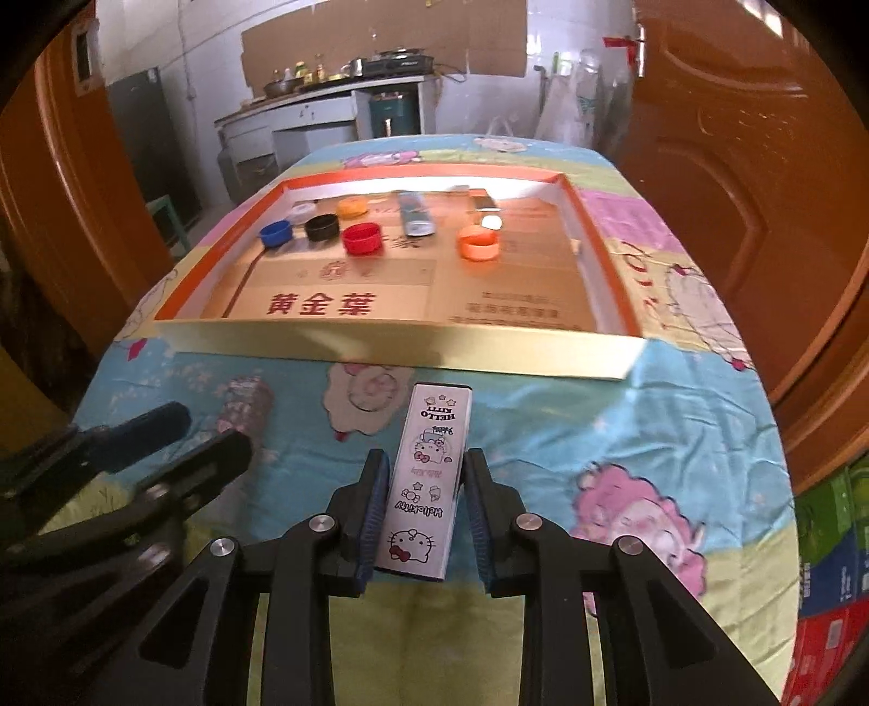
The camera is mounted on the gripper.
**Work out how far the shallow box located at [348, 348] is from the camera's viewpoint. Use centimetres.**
About 17 centimetres.

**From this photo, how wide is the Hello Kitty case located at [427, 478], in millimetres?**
About 24 millimetres.

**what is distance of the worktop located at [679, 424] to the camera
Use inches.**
About 6 inches.

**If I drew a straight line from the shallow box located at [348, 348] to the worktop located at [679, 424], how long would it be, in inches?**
About 7 inches.

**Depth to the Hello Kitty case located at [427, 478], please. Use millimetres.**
About 114 millimetres.

